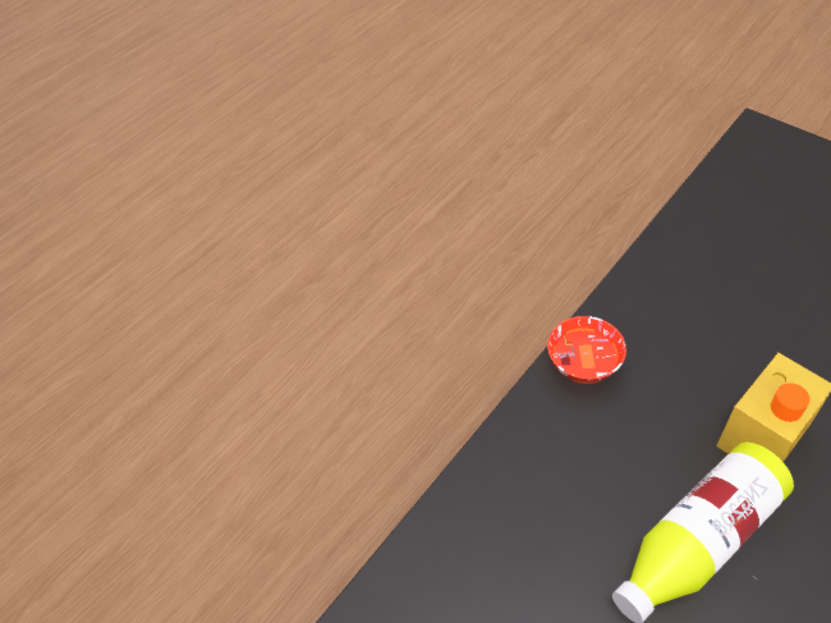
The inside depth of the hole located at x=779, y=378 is 0.004 meters.
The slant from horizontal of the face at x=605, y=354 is 0 degrees.
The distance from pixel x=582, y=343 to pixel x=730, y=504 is 0.226 meters.
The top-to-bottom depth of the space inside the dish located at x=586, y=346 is 0.014 meters.
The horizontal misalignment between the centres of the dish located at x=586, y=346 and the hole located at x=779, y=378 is 0.169 meters.
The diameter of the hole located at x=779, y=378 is 0.012 meters.
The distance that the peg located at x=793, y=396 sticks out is 0.018 meters.
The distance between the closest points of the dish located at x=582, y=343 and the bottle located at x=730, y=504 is 0.128 meters.
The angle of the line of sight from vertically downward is 39 degrees.
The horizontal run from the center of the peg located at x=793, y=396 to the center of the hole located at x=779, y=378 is 0.031 meters.
